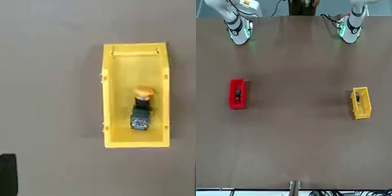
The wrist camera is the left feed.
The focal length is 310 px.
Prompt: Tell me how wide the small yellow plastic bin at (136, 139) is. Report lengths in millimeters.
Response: 118 millimeters

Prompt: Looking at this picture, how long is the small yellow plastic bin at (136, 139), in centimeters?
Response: 19.3 centimeters

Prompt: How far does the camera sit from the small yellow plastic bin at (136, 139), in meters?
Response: 0.555 meters

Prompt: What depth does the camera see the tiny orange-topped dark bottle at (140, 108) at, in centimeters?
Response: 58.3 centimeters

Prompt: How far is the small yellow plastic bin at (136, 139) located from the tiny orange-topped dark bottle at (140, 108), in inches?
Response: 2.4 inches

